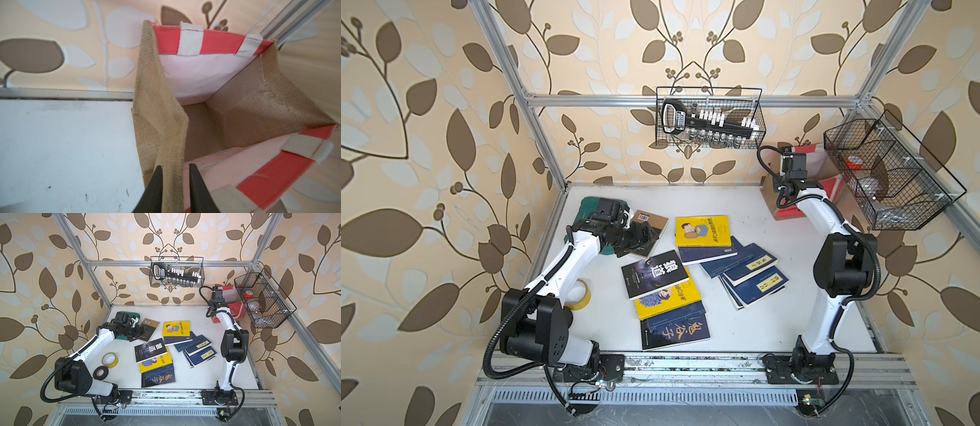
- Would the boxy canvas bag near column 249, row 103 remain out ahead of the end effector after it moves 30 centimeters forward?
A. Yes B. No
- B
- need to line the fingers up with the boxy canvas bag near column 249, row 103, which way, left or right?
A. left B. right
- B
